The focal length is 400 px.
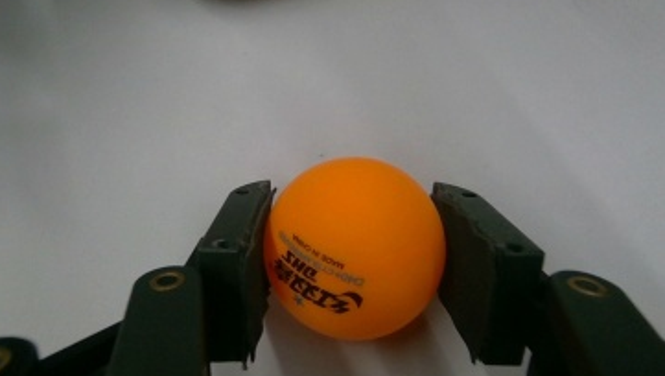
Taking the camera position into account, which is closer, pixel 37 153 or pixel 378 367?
pixel 378 367

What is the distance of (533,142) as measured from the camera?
0.131 m

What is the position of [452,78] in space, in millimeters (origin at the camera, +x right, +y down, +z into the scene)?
(42, -39, 143)

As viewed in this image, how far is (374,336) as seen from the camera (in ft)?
0.232

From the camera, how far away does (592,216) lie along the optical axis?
4.73 inches

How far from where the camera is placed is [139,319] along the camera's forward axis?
0.054 meters

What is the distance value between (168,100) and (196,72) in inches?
0.58

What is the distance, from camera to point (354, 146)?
0.129 metres

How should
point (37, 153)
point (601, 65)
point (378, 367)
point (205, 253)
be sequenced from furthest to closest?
point (601, 65)
point (37, 153)
point (378, 367)
point (205, 253)

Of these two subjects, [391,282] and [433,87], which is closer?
[391,282]

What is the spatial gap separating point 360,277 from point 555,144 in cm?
9.9

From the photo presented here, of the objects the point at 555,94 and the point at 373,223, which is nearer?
the point at 373,223

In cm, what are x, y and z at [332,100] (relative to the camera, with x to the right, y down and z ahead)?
(0.0, -3.0, 13.6)

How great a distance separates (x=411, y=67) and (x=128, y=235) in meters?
0.109

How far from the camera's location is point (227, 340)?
6.7 cm

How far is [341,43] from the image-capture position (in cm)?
14.9

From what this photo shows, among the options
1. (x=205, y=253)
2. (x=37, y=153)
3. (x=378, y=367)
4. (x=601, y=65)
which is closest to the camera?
(x=205, y=253)

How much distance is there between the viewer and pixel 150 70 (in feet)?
0.459

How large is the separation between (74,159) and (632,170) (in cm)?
17.5

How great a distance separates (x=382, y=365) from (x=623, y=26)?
0.155 meters

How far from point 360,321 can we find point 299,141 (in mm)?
74

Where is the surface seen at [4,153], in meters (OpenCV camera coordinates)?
(-0.106, -0.011, 0.123)

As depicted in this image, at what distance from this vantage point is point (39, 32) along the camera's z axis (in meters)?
0.146
